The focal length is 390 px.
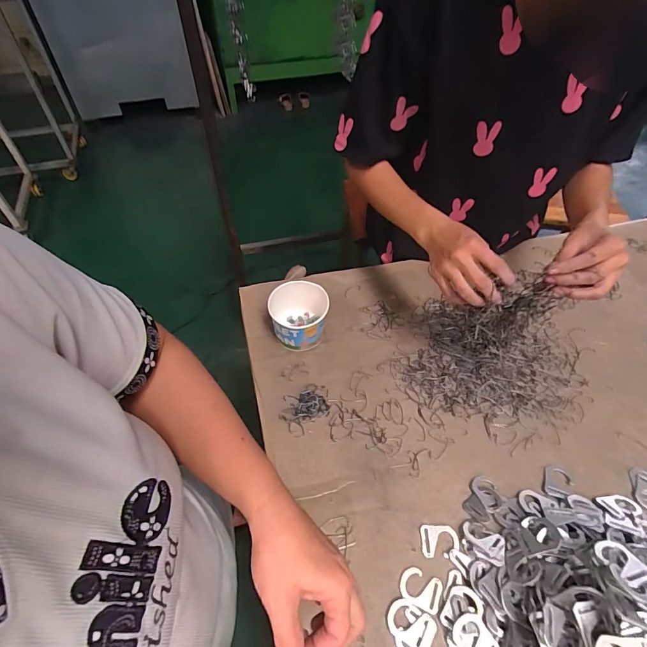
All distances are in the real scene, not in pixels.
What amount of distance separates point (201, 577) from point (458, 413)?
38.6cm

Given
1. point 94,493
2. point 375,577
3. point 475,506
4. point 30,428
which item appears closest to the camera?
point 30,428

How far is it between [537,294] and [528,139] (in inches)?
10.88

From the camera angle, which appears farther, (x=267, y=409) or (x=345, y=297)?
(x=345, y=297)

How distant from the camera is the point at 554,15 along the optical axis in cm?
46.3

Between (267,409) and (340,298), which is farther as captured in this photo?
(340,298)

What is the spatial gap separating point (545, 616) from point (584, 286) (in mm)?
351

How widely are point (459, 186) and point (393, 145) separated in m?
0.147

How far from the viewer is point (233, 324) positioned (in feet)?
5.837

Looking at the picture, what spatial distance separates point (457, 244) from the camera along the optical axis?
47.8 cm

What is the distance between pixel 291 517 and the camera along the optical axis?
0.295 meters

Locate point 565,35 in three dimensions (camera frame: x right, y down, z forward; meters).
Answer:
(0.300, -0.358, 0.483)

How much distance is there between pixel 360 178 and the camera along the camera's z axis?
617 mm

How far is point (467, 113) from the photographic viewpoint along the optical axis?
570 mm

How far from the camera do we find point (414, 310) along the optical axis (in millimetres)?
684

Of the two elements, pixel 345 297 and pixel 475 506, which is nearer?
pixel 475 506

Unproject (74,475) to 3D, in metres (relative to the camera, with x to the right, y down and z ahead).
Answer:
(-0.143, 0.087, 0.223)

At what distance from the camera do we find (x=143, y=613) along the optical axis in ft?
0.790

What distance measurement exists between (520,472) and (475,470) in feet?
0.195

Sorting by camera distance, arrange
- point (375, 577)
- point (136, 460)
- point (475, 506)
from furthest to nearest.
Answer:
1. point (475, 506)
2. point (375, 577)
3. point (136, 460)

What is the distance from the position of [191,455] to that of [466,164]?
602 millimetres

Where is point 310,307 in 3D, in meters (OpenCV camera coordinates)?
(-0.022, -0.027, 0.655)

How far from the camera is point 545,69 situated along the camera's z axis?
51.9 cm
